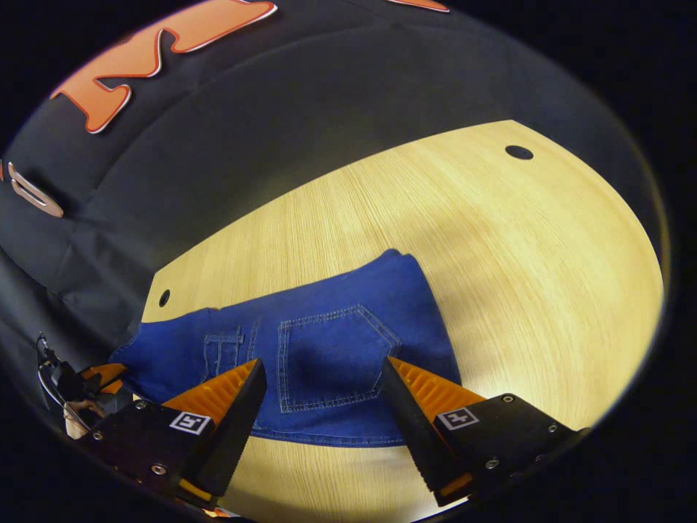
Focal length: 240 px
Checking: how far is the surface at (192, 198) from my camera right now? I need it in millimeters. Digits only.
392
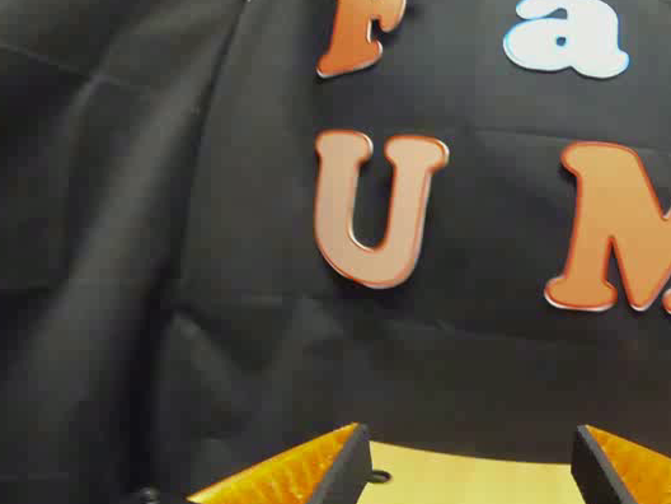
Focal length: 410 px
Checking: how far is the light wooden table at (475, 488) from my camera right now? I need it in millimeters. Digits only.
575
